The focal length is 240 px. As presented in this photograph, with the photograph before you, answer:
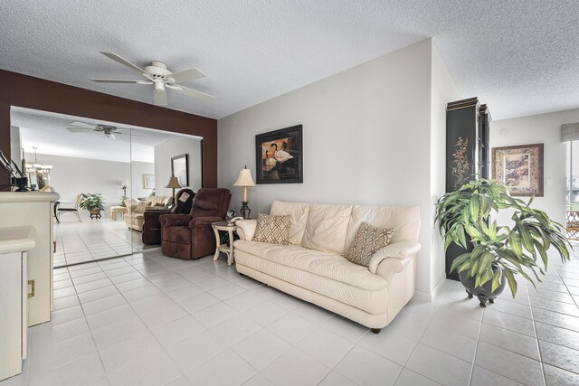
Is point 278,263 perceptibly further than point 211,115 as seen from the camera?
No

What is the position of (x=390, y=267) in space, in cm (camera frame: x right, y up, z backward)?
(78, -57, -182)

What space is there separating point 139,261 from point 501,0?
17.1 feet

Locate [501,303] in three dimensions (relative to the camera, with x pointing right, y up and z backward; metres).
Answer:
(2.12, -1.10, -2.36)

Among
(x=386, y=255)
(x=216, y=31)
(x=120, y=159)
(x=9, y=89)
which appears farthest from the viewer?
(x=120, y=159)

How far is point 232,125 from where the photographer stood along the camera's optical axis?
15.8 feet

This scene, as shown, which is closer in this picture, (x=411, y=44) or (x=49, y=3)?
(x=49, y=3)

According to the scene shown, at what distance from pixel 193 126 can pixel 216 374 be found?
451 cm

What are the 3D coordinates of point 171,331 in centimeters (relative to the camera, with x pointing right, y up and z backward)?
(-94, -110, -188)

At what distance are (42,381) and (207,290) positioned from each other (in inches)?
53.7

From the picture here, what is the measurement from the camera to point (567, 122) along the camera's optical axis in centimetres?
438

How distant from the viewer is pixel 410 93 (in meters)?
2.49

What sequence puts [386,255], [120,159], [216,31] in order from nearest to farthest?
[386,255] → [216,31] → [120,159]

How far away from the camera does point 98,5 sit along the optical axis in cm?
194

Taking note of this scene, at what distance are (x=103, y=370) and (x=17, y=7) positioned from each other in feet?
9.51

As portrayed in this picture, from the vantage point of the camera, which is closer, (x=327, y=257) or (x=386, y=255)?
(x=386, y=255)

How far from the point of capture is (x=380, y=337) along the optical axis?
180 centimetres

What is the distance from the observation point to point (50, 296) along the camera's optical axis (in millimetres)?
2078

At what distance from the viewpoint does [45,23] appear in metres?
2.15

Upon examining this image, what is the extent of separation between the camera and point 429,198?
7.82ft

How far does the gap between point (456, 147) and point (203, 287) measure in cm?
334

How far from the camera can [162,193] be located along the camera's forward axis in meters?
4.87

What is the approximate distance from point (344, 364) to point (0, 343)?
206 centimetres
